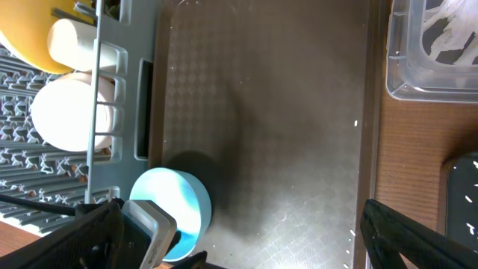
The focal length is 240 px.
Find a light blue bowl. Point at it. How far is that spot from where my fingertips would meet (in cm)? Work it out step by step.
Where the fingertips would meet: pixel (236, 222), depth ≈ 9.5 cm
Light blue bowl: pixel (166, 186), depth ≈ 33.6 cm
Ahead = object depth - fingertip depth = 33.6 - 9.5 = 24.1 cm
Right of the fingertips ≈ -9.7 cm
Down from the fingertips ≈ 3.9 cm
Distance = sqrt(ahead^2 + right^2 + down^2) = sqrt(24.1^2 + (-9.7)^2 + 3.9^2) = 26.3 cm
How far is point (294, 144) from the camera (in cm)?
29.2
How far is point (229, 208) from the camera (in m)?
0.33
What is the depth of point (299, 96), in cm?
29.0
